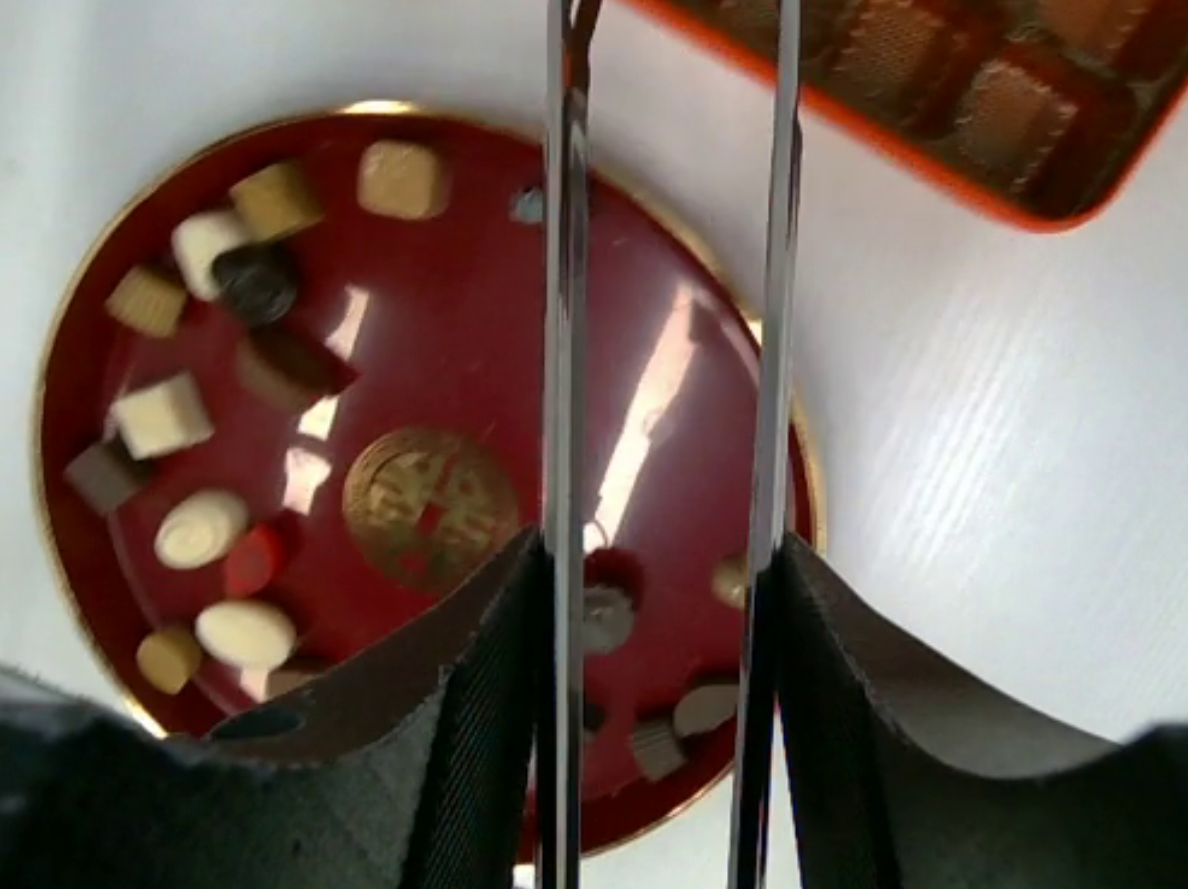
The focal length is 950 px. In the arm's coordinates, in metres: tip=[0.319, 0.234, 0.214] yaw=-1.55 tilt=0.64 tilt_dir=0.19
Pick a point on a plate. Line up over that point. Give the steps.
Plate: at (422, 307)
Going straight down, the gripper lands at: (735, 353)
Offset right in the image ≈ -0.115 m
Offset up in the image ≈ 0.013 m
Image right, in the arm's axes = (cos(yaw), sin(yaw)) = (cos(-1.55), sin(-1.55)) = (0.021, -1.000)
Image up, in the arm's axes = (-sin(yaw), cos(yaw)) = (1.000, 0.021)
Move = offset right · image right + offset up · image up = -0.115 · (0.021, -1.000) + 0.013 · (1.000, 0.021) = (0.011, 0.115) m
Goal = tip + move = (0.319, 0.234) + (0.011, 0.115) = (0.330, 0.349) m
Distance to move = √(0.011² + 0.115²) = 0.116 m
Lined up before moving (within 0.02 m)? 0.116 ≥ 0.02, so no
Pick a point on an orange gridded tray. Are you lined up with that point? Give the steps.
Orange gridded tray: at (1013, 10)
Going straight down, the gripper lands at: (735, 353)
Offset right in the image ≈ 0.085 m
Offset up in the image ≈ 0.112 m
Image right, in the arm's axes = (cos(yaw), sin(yaw)) = (cos(-1.55), sin(-1.55)) = (0.021, -1.000)
Image up, in the arm's axes = (-sin(yaw), cos(yaw)) = (1.000, 0.021)
Move = offset right · image right + offset up · image up = 0.085 · (0.021, -1.000) + 0.112 · (1.000, 0.021) = (0.114, -0.083) m
Goal = tip + move = (0.319, 0.234) + (0.114, -0.083) = (0.433, 0.151) m
Distance to move = √(0.114² + (-0.083)²) = 0.141 m
Lined up (within 0.02 m)? 0.141 ≥ 0.02, so no
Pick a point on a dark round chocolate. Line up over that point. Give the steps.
Dark round chocolate: at (256, 275)
Going straight down, the gripper lands at: (735, 353)
Offset right in the image ≈ -0.167 m
Offset up in the image ≈ 0.025 m
Image right, in the arm's axes = (cos(yaw), sin(yaw)) = (cos(-1.55), sin(-1.55)) = (0.021, -1.000)
Image up, in the arm's axes = (-sin(yaw), cos(yaw)) = (1.000, 0.021)
Move = offset right · image right + offset up · image up = -0.167 · (0.021, -1.000) + 0.025 · (1.000, 0.021) = (0.021, 0.168) m
Goal = tip + move = (0.319, 0.234) + (0.021, 0.168) = (0.340, 0.402) m
Distance to move = √(0.021² + 0.168²) = 0.169 m
Lined up before moving (within 0.02 m)? 0.169 ≥ 0.02, so no
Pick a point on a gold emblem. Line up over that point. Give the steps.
Gold emblem: at (427, 499)
Going straight down, the gripper lands at: (735, 353)
Offset right in the image ≈ -0.118 m
Offset up in the image ≈ -0.063 m
Image right, in the arm's axes = (cos(yaw), sin(yaw)) = (cos(-1.55), sin(-1.55)) = (0.021, -1.000)
Image up, in the arm's axes = (-sin(yaw), cos(yaw)) = (1.000, 0.021)
Move = offset right · image right + offset up · image up = -0.118 · (0.021, -1.000) + (-0.063) · (1.000, 0.021) = (-0.065, 0.117) m
Goal = tip + move = (0.319, 0.234) + (-0.065, 0.117) = (0.254, 0.351) m
Distance to move = √((-0.065)² + 0.117²) = 0.134 m
Lined up before moving (within 0.02 m)? 0.134 ≥ 0.02, so no
